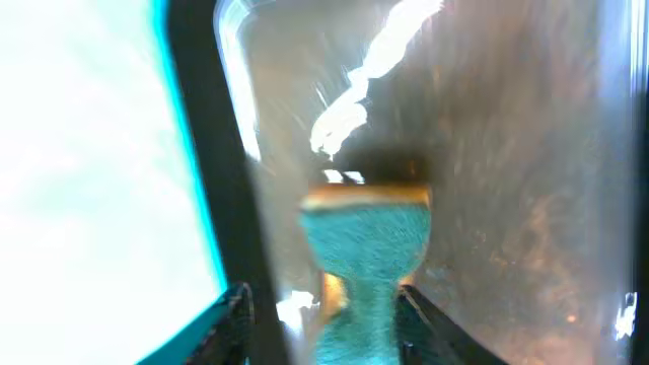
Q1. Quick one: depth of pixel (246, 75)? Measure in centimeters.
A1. 16 cm

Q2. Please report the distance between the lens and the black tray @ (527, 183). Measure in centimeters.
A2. 15 cm

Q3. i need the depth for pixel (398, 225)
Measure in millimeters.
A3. 140 mm

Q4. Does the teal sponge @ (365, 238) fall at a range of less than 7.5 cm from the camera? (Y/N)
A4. N

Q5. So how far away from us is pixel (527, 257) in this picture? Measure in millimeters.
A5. 158 mm

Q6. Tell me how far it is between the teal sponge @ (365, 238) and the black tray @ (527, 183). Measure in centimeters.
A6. 8 cm

